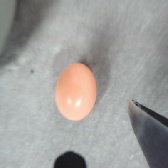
For the egg at (x=76, y=91), the width is 4.2cm.
The egg at (x=76, y=91) is at a depth of 18.2cm.
